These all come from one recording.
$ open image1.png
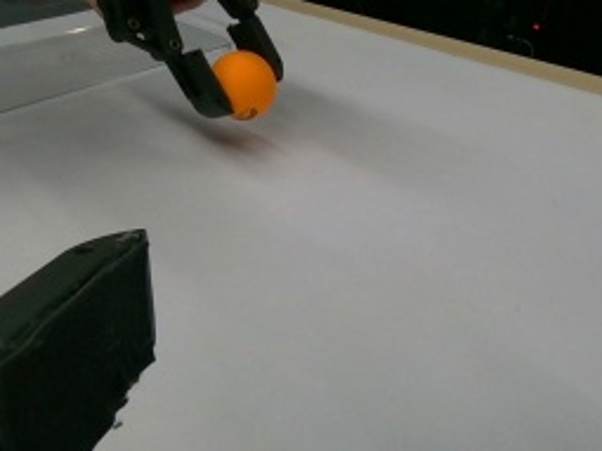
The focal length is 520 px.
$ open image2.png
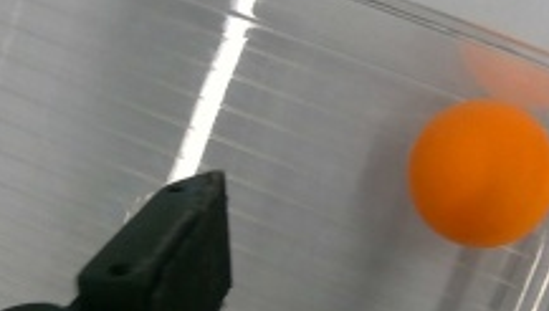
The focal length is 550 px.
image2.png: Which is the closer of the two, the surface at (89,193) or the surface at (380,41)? the surface at (380,41)
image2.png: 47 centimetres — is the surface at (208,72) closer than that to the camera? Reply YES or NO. YES
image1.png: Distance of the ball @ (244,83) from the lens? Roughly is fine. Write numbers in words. twenty-nine centimetres
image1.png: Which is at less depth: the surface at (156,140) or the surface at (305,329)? the surface at (305,329)
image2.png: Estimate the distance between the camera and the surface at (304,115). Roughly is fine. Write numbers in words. nineteen centimetres
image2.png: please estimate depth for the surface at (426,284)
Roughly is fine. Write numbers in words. eighteen centimetres
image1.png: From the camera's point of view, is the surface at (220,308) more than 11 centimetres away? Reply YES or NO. YES
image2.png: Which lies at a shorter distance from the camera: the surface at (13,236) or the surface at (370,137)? the surface at (370,137)
